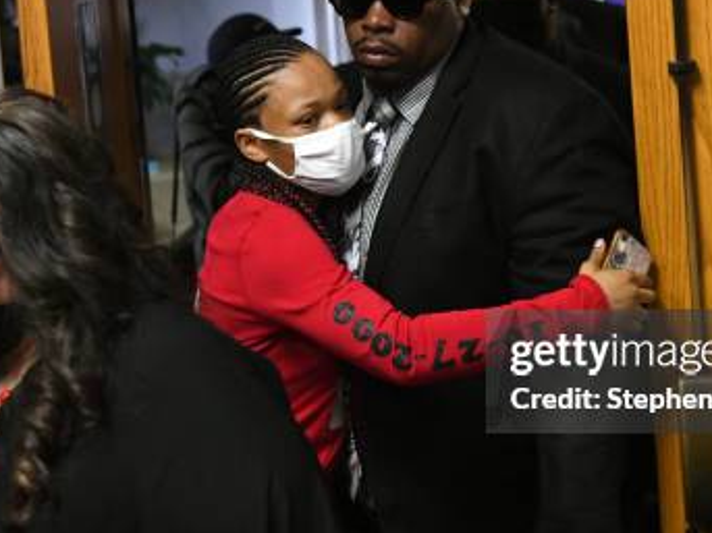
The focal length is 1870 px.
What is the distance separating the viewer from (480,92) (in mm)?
2988

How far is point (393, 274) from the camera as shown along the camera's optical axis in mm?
2961

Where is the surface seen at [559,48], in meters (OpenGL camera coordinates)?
(0.44, 0.47, -4.01)

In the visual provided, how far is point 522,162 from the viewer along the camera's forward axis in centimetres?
292

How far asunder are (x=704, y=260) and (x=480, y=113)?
0.43m

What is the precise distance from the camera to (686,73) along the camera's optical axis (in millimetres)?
2910

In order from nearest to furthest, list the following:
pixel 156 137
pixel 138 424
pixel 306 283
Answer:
pixel 138 424 → pixel 306 283 → pixel 156 137

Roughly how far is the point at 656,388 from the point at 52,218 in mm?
1220

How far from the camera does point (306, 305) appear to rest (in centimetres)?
277

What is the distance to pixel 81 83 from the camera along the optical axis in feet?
11.9

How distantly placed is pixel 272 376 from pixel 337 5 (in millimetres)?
913

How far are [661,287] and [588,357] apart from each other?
0.54 feet

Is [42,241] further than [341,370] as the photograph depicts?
No

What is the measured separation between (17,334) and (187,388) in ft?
0.75

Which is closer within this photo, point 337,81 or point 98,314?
point 98,314

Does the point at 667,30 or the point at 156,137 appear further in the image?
the point at 156,137

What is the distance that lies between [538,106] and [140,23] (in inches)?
263

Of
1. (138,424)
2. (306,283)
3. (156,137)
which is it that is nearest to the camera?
(138,424)

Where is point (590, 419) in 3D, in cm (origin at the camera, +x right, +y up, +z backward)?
(37, -24, -294)

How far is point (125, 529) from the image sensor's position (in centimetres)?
211

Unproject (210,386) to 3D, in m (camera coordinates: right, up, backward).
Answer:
(-0.17, -0.14, -2.16)

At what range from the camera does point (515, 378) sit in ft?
9.68

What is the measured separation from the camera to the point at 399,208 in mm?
2953
